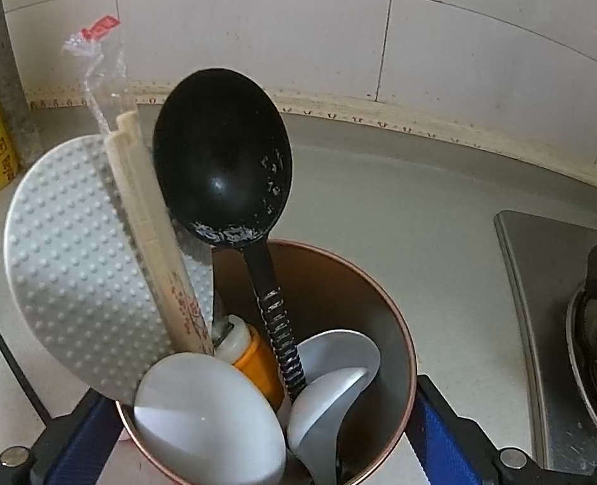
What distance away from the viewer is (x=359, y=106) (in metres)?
0.461

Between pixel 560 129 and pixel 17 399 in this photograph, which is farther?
pixel 560 129

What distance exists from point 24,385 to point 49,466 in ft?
0.733

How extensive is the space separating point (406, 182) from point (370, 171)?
0.131ft

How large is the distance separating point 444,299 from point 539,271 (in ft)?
0.380

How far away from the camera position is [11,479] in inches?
2.13

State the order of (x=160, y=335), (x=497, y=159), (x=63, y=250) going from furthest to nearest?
(x=497, y=159) > (x=160, y=335) > (x=63, y=250)

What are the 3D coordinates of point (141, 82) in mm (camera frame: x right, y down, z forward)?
(-199, -211, 452)

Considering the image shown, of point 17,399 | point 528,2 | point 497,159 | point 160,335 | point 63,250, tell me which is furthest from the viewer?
point 497,159

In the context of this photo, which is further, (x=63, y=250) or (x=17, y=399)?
(x=17, y=399)

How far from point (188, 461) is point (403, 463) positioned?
0.584 ft

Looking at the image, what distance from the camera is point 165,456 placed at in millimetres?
88

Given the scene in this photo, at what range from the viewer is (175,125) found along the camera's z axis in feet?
0.296

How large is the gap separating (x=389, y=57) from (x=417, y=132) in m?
0.100

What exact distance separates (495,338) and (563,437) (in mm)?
101

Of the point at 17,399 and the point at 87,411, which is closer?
the point at 87,411

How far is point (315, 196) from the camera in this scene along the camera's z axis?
374mm

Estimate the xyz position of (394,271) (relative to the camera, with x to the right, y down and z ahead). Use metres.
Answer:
(0.080, 0.023, 0.320)

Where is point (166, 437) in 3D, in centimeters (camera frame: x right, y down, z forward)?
(-3.3, 5.1, 8.9)

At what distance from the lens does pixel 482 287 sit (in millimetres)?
314

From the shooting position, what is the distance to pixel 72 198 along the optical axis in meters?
0.078

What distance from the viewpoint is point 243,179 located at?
0.318 ft

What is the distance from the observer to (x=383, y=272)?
1.042 ft
